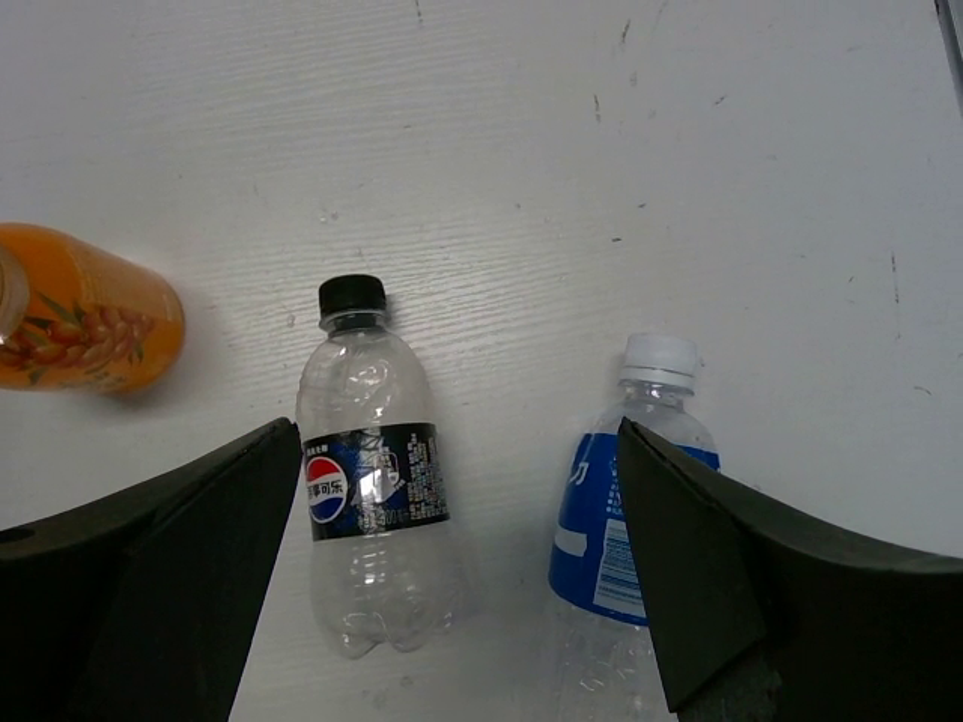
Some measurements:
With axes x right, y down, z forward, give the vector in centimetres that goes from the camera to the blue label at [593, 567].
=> (4.3, 7.7, 22.7)
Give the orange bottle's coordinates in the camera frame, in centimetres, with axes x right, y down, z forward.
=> (-14.5, -1.8, 21.7)
